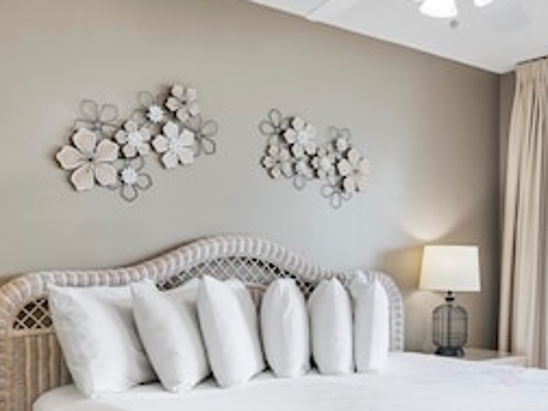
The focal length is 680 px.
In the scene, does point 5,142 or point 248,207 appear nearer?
point 5,142

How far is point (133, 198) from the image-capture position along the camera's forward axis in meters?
3.39

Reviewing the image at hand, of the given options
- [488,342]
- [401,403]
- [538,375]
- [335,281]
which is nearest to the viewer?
[401,403]

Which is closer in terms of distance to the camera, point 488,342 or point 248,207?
point 248,207

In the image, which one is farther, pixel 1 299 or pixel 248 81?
pixel 248 81

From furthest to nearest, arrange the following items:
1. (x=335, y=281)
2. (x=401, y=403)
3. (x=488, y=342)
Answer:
(x=488, y=342) > (x=335, y=281) > (x=401, y=403)

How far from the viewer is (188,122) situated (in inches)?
139

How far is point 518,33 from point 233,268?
2206 millimetres

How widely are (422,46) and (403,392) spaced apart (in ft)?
8.47

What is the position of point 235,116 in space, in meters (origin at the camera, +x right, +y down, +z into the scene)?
(-0.18, -0.46, 3.71)

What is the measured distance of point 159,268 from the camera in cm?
331

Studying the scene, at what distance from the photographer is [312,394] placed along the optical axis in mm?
2617

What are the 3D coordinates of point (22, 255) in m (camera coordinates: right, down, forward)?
(-1.06, 0.23, 3.10)

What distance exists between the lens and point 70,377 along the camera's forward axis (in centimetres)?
302

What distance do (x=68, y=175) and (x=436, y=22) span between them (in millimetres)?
2185

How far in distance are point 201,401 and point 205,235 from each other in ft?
3.95

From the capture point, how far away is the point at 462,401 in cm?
239

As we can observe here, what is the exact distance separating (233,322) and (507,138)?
9.42 ft

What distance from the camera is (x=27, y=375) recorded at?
293 cm

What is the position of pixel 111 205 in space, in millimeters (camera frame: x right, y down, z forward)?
(-732, 13, 3327)

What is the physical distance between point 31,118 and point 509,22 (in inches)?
80.7

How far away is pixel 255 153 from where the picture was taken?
3.77 meters

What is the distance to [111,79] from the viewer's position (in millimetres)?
3371
